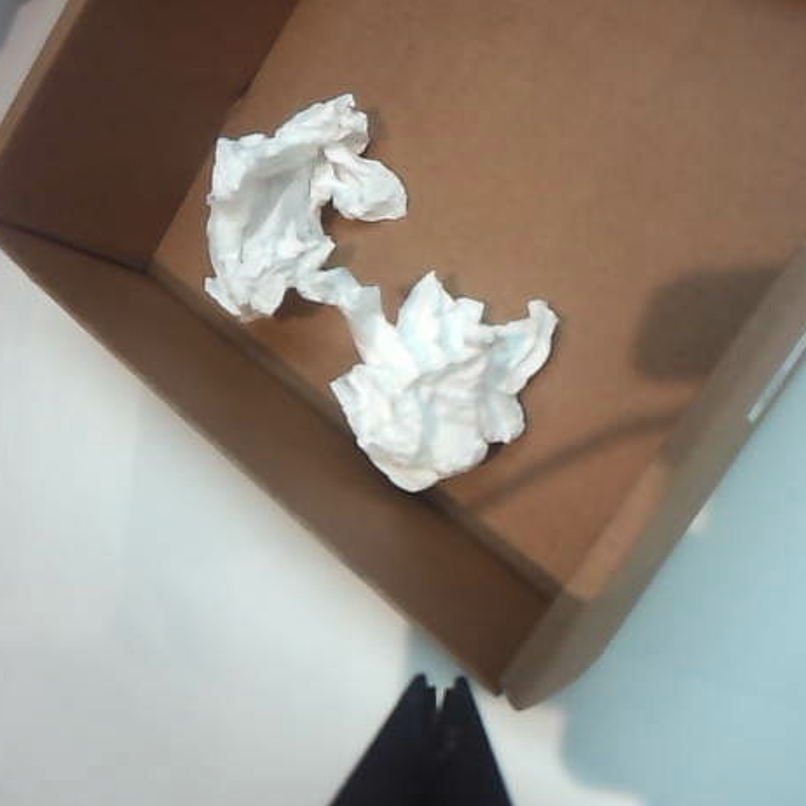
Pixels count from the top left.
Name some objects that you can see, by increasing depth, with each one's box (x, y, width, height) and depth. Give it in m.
crumpled white tissue: [300, 269, 258, 223], 0.186 m
crumpled white tissue: [204, 94, 202, 227], 0.221 m

